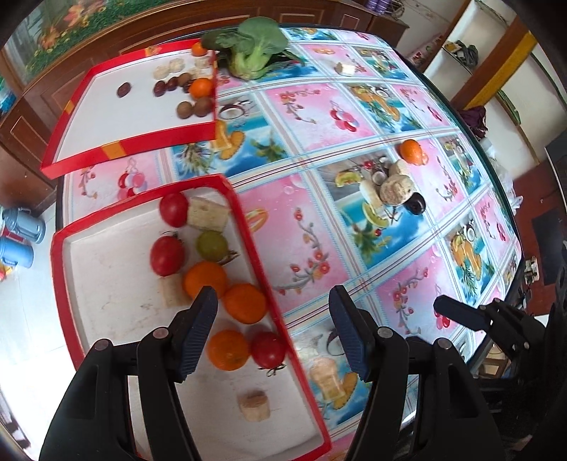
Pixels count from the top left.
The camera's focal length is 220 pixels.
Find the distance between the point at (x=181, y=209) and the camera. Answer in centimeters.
17.8cm
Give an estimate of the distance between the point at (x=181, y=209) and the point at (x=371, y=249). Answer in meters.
0.197m
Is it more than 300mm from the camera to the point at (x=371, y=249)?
no
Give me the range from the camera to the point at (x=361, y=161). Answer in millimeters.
252mm
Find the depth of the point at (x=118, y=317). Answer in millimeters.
160mm
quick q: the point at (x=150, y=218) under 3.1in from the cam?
no
